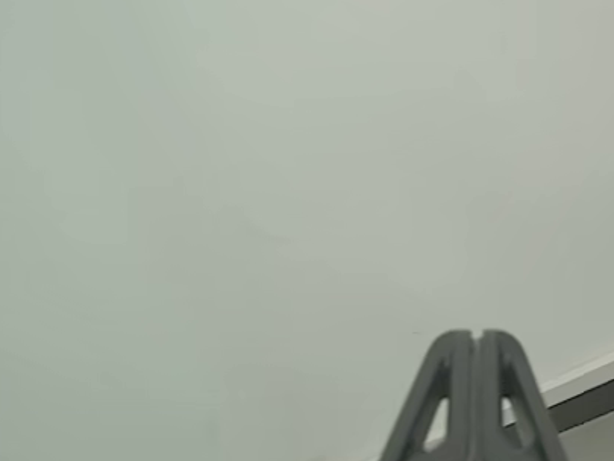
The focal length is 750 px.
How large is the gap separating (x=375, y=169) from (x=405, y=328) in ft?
0.578

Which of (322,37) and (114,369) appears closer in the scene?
(322,37)

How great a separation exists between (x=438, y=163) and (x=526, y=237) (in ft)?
0.367

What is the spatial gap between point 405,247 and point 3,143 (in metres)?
0.375

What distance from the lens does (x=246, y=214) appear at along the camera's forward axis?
738 millimetres

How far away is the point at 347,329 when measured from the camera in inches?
30.55

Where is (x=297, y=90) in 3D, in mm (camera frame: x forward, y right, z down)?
(672, -6, -120)

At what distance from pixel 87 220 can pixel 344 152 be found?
263 millimetres

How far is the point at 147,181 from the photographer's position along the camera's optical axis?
0.743 m

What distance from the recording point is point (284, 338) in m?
0.794

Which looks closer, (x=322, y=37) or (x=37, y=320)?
(x=322, y=37)

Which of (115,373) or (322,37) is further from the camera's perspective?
(115,373)

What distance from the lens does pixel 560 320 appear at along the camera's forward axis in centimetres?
72.1

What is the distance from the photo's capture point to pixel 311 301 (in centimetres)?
76.7

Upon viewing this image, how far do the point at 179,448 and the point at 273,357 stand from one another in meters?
0.183

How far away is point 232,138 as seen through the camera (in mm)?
707

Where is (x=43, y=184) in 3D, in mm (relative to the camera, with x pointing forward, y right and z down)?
(768, -240, -40)

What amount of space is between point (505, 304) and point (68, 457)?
1.813ft

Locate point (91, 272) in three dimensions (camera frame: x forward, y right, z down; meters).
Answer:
(0.802, -0.209, 0.044)

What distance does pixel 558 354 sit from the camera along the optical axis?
737mm

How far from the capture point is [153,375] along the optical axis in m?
0.850
